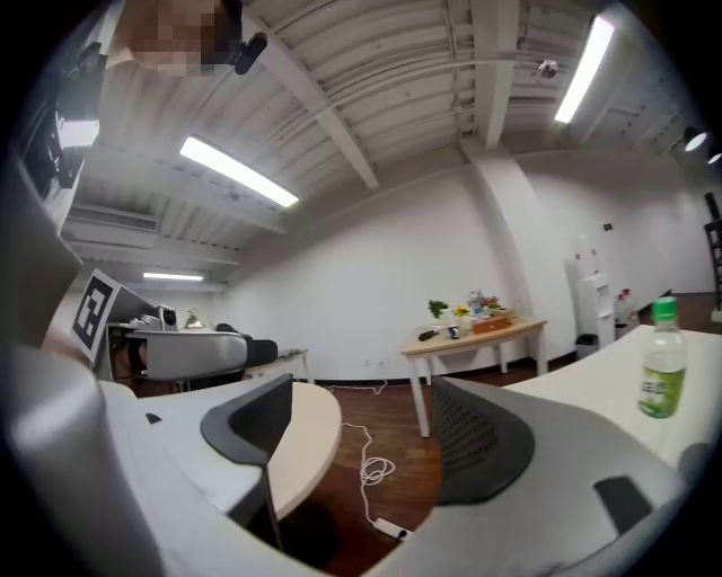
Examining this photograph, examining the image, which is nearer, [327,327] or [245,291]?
[327,327]

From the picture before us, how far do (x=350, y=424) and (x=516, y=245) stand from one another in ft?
8.494

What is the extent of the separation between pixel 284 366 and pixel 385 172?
3.794m

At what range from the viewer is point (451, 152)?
1.855m

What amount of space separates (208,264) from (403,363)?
505.9 centimetres

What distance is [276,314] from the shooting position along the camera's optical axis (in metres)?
3.041

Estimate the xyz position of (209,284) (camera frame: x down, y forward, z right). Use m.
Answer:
(-0.154, 3.531, -3.988)

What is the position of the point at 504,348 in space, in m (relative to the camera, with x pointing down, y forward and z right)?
(0.705, 1.644, 1.711)

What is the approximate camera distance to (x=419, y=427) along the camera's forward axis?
1.228 m

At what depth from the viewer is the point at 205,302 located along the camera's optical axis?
3810 millimetres

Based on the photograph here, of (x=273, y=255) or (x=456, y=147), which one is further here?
(x=273, y=255)

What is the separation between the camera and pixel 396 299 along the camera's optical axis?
2214mm

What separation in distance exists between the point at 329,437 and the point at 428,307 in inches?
75.55

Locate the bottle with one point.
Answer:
(660, 366)

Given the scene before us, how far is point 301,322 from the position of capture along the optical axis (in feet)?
9.192

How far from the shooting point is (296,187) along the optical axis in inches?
87.59

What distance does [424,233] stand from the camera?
2080 mm

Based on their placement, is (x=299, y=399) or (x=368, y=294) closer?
(x=299, y=399)
